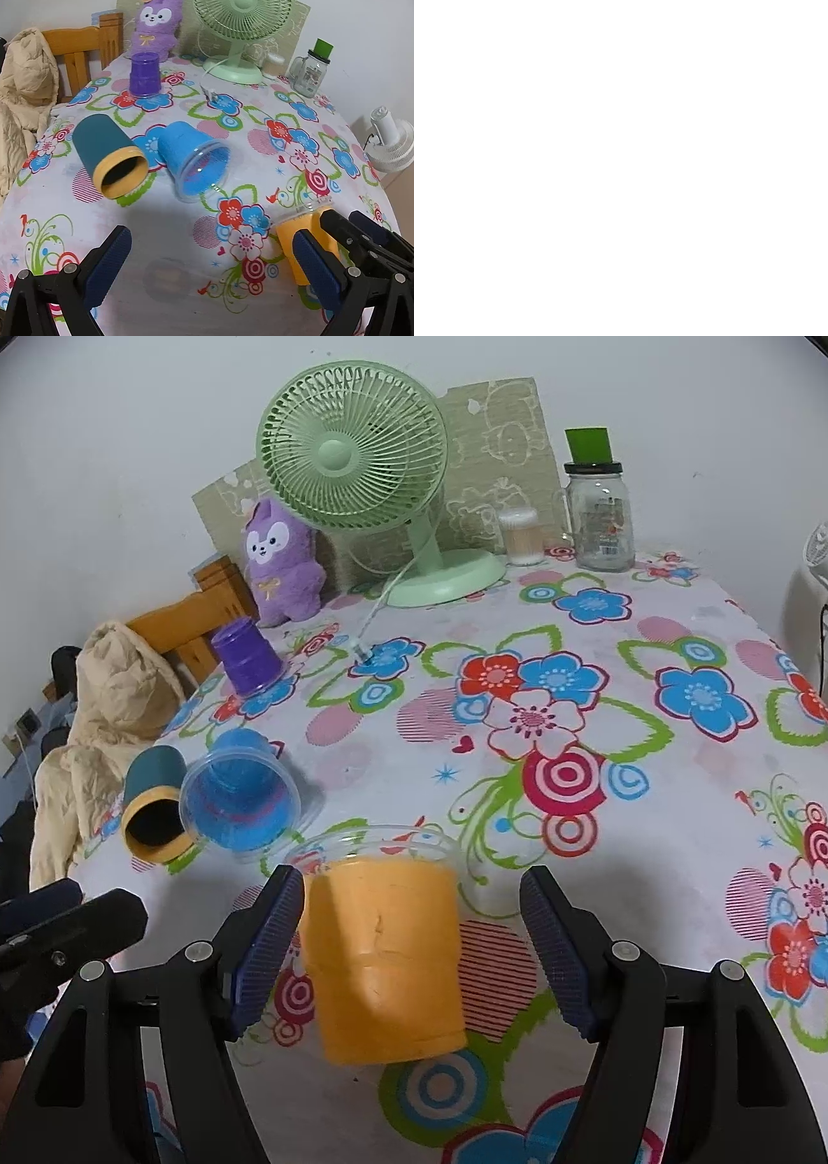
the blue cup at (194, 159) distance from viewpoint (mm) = 176
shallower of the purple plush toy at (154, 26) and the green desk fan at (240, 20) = green desk fan
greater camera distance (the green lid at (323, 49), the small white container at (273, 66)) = small white container
